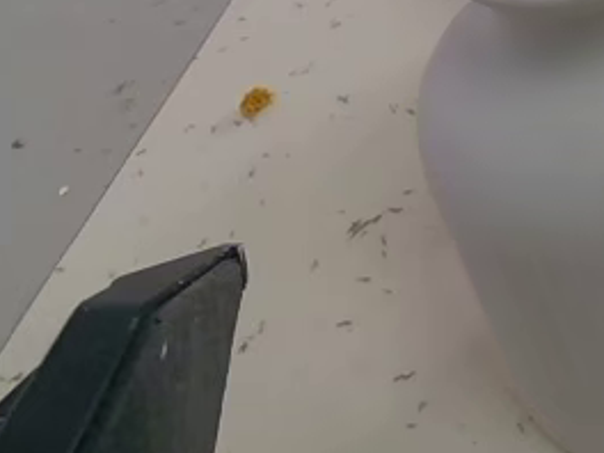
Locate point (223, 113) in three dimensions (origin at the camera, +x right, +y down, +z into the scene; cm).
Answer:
(-3.0, -4.5, 37.1)

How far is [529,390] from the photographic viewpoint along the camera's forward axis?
0.21 meters

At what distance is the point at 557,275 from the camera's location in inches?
6.28

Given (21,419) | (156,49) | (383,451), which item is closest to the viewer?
(21,419)

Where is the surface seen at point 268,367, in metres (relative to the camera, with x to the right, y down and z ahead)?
(-0.009, 0.043, 0.281)

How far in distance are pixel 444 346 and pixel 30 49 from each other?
0.943 feet

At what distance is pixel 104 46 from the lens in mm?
437

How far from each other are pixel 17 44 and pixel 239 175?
181mm

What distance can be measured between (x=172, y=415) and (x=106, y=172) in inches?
11.82

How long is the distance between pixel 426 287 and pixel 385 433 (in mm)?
49

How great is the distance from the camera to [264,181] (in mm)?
336

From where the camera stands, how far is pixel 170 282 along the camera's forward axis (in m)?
0.09

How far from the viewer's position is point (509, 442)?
0.23 m

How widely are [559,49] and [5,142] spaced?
321mm

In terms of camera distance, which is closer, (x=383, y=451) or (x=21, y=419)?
(x=21, y=419)

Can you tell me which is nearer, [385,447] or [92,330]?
[92,330]

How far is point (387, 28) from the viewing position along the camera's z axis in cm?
36.7

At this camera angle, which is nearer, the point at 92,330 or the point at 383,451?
the point at 92,330

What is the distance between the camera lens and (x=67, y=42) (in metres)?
0.45

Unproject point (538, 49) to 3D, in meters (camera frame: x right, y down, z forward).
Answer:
(0.038, -0.029, 0.141)

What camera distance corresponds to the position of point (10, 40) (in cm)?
47.0

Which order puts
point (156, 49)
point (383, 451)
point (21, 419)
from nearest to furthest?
point (21, 419), point (383, 451), point (156, 49)
